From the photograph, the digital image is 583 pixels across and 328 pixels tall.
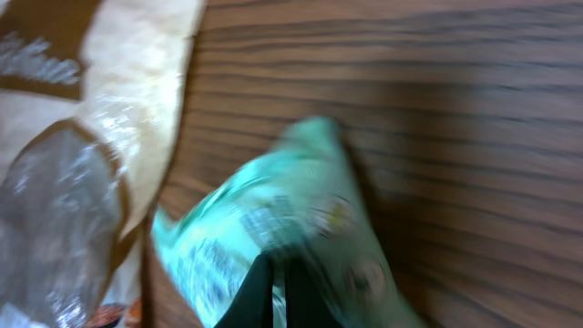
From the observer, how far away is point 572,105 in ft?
0.260

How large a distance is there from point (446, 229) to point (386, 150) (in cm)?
3.1

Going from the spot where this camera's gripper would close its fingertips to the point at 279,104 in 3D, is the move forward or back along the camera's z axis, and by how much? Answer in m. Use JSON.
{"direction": "forward", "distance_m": 0.019}

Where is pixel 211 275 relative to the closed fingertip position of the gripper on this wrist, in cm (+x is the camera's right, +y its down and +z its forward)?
(-2.5, 0.2, 0.1)

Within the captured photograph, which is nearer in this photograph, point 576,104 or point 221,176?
point 576,104

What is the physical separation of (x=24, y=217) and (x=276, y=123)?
131 millimetres

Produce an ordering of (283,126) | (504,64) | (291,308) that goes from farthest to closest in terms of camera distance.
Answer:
(283,126) > (504,64) > (291,308)

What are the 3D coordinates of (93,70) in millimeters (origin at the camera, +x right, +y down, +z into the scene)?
(-83, -39, 124)

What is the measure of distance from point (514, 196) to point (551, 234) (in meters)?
0.014

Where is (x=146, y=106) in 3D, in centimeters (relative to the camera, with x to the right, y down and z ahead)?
(-6.0, -2.4, 12.3)

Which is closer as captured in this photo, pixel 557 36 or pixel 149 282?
pixel 557 36

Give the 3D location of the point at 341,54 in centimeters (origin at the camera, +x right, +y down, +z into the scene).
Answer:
(1.8, -3.8, 10.3)

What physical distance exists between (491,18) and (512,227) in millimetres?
62

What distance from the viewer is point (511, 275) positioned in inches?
3.50

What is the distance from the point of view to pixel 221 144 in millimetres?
126

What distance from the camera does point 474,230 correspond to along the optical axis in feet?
0.301

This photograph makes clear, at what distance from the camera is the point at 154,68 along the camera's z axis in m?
0.119

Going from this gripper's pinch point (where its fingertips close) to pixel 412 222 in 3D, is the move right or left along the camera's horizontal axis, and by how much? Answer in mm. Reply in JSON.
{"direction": "right", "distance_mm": 42}

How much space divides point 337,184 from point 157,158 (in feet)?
0.273

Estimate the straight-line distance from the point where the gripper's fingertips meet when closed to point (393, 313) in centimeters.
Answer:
3.7

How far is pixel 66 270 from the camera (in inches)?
5.16

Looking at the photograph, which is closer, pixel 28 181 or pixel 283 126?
pixel 283 126

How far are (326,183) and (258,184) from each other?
0.069ft

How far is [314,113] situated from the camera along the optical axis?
0.109 metres

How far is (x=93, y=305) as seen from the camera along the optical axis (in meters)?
0.132

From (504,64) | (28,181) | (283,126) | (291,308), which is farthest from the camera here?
(28,181)

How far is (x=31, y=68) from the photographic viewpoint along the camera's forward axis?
13.3 cm
